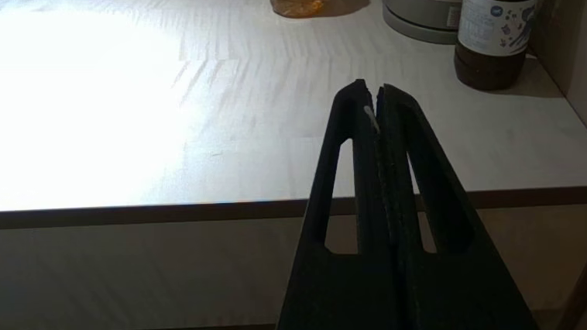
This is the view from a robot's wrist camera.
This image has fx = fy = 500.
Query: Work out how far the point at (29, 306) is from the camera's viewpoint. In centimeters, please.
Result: About 45.1 cm from the camera.
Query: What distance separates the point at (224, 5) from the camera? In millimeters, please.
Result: It's roughly 605 mm from the lens.
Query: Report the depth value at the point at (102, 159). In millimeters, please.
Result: I'd estimate 414 mm.
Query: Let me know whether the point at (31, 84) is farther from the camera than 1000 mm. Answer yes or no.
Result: no
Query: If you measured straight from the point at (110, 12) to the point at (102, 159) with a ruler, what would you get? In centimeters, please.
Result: Just about 27.1 cm.
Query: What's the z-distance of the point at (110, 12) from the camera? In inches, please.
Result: 23.9 in or so.
